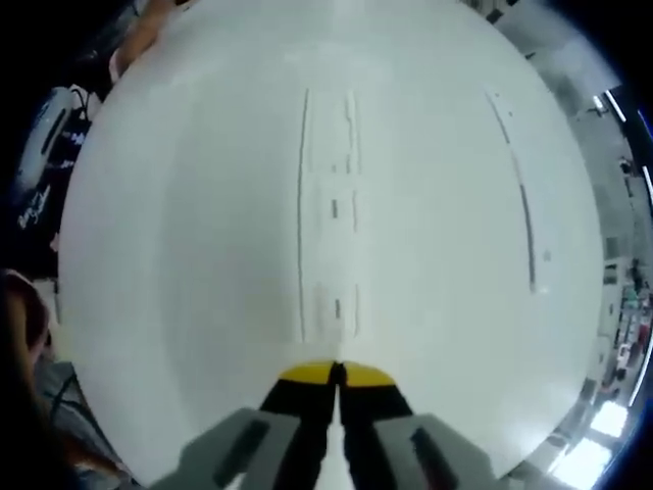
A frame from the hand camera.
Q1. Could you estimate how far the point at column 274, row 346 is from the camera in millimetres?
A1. 121 millimeters.

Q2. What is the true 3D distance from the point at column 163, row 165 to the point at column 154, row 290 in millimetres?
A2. 93 millimeters.

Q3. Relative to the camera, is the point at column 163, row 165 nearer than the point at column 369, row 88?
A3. Yes.

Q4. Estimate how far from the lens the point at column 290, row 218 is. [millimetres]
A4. 127 millimeters.

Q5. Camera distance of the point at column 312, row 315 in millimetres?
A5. 124 millimeters.

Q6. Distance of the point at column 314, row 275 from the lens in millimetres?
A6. 127 millimeters.

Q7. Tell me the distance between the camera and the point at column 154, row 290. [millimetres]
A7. 110 millimeters.

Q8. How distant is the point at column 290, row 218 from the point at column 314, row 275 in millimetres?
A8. 37 millimeters.

